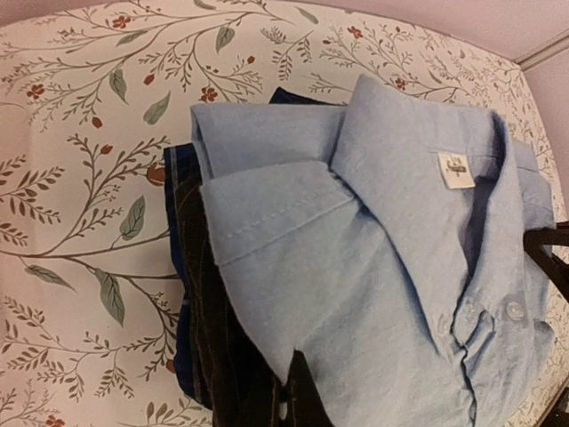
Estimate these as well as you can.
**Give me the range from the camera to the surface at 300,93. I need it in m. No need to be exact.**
0.25 metres

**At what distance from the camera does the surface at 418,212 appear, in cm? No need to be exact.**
12 centimetres

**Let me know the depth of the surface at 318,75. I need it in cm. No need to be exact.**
26 centimetres

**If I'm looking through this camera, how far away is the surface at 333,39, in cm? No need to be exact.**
27 centimetres

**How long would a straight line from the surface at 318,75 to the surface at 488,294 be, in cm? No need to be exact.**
22 centimetres

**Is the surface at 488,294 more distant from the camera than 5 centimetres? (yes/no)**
yes

